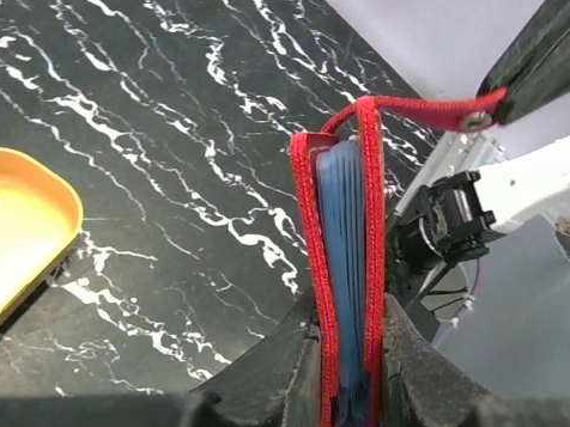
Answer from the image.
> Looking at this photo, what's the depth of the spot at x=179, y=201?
about 532 millimetres
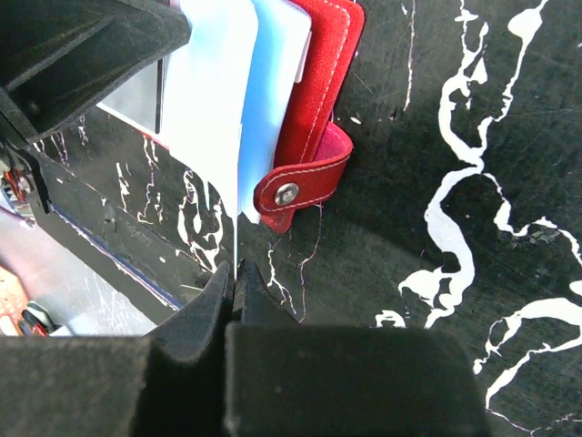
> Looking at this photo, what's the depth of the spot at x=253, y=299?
about 98 millimetres
